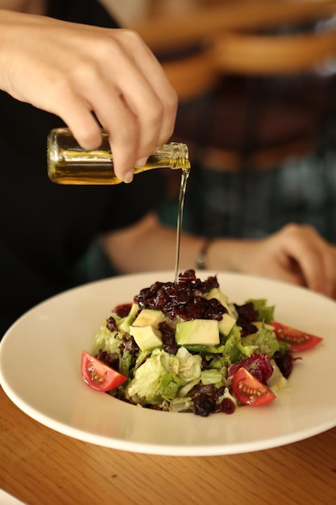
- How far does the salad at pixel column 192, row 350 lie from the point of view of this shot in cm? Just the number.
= 66.4
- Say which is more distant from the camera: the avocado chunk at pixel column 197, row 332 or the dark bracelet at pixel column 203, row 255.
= dark bracelet
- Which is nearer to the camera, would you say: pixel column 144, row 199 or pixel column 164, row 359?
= pixel column 164, row 359
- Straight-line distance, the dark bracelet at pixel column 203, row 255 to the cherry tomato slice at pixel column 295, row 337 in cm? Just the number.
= 24.5
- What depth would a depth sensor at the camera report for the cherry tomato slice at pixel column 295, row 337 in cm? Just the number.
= 71.3
